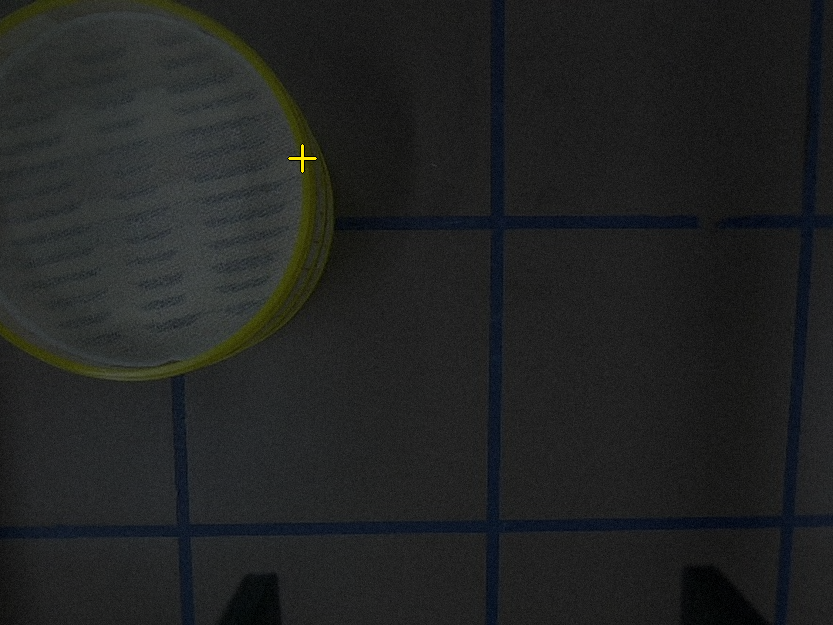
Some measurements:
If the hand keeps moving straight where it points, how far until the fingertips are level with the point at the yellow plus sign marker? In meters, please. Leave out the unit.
0.22
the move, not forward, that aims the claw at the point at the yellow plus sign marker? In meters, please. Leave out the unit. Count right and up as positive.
[-0.08, +0.14]
